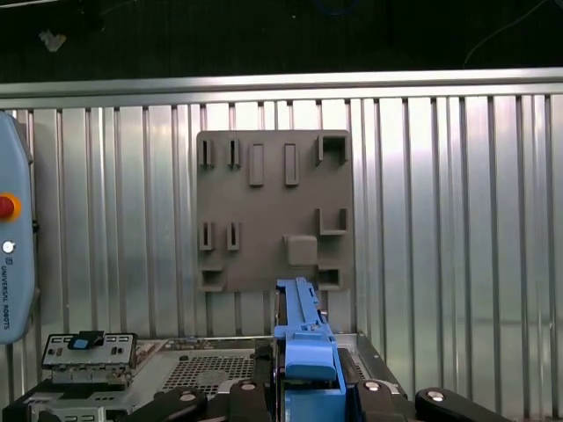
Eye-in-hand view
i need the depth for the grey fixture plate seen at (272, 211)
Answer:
roughly 46.5 centimetres
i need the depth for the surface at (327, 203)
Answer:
roughly 46.7 centimetres
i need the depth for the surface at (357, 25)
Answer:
roughly 129.2 centimetres
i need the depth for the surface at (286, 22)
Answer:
roughly 128.8 centimetres
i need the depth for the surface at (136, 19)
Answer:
roughly 128.0 centimetres
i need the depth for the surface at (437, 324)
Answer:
roughly 48.1 centimetres
